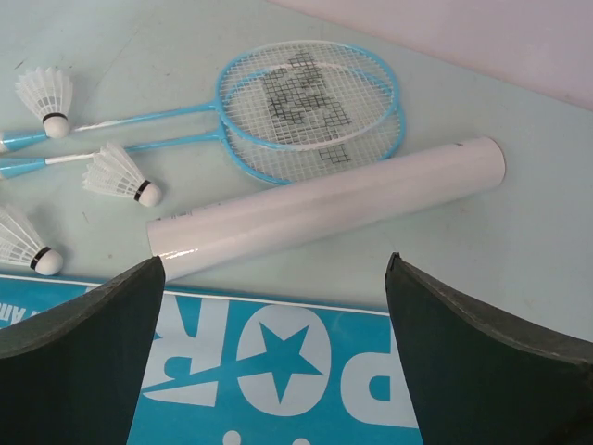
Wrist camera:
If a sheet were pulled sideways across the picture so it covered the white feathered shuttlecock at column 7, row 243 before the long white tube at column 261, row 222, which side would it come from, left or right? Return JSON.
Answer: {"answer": "left"}
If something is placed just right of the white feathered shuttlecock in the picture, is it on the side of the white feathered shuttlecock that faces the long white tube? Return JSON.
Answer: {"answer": "yes"}
